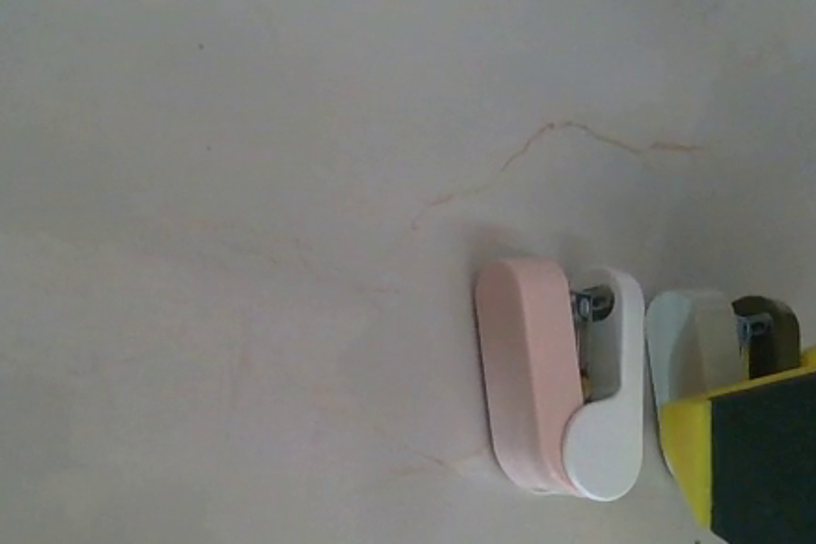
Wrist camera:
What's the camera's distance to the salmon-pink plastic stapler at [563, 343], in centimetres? Estimated at 19.0 cm.
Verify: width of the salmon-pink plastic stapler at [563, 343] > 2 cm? Yes.
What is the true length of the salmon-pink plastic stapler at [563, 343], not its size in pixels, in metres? Looks like 0.059 m.
